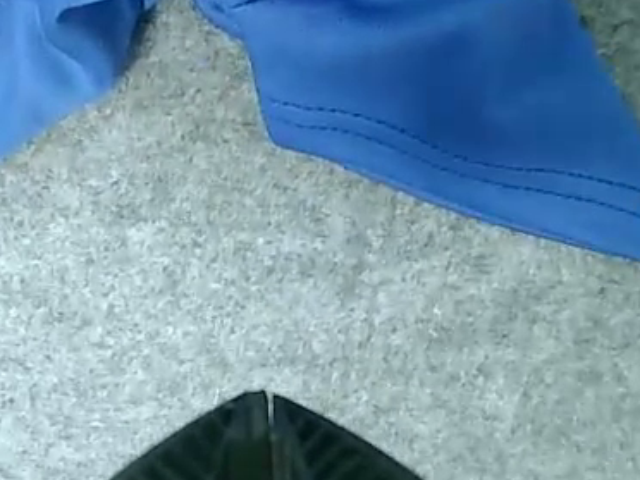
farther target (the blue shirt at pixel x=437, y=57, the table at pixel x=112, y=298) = The table.
